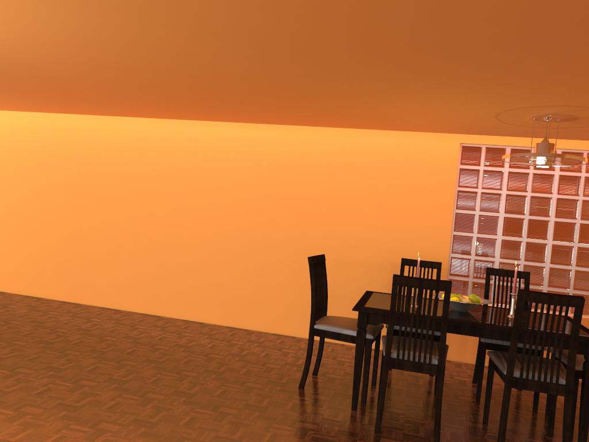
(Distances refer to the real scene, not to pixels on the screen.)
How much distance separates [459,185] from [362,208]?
0.79 m

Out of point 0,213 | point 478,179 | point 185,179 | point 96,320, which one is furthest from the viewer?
point 0,213

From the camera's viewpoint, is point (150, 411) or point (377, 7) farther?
point (150, 411)

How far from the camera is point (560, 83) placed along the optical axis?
2.18 metres

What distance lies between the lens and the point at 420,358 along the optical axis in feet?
8.32

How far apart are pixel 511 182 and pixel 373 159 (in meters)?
1.08

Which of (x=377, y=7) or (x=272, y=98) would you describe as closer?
(x=377, y=7)

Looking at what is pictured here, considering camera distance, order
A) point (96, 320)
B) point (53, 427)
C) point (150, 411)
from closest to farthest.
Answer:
point (53, 427) → point (150, 411) → point (96, 320)

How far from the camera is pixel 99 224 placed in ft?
15.7

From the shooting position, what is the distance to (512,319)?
285 centimetres

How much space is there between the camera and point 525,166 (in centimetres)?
392

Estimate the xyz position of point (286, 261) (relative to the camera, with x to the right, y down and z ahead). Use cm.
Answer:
(-7, 35, 435)

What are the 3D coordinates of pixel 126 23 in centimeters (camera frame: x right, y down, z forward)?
(-64, -75, 193)

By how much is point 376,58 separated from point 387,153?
2.13m

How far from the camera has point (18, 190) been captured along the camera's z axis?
501 centimetres

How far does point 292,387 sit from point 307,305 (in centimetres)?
125

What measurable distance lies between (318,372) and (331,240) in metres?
1.21

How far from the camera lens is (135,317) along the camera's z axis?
4499mm

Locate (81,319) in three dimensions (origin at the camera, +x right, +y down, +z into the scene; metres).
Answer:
(-1.78, 0.82, 4.26)

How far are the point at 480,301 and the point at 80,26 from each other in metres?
2.46

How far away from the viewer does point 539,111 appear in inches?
108

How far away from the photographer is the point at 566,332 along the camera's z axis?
2610 mm
